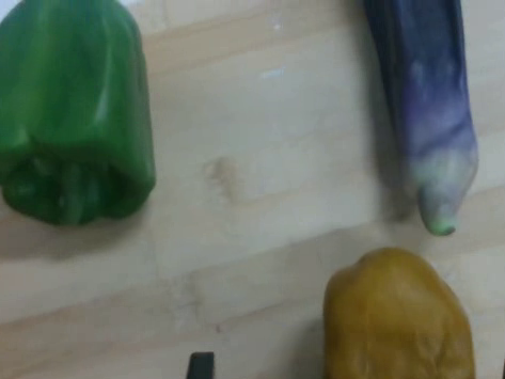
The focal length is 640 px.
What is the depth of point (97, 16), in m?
0.244
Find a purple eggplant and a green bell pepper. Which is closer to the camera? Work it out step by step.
Purple eggplant: pixel (424, 96), depth ≈ 25.7 cm
Green bell pepper: pixel (61, 112), depth ≈ 23.0 cm
Compare the depths: 23.0 < 25.7
Closer to the camera: green bell pepper
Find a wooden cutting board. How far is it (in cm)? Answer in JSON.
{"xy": [226, 278], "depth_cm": 27.1}
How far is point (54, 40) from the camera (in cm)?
23.9
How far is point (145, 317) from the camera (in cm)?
26.9
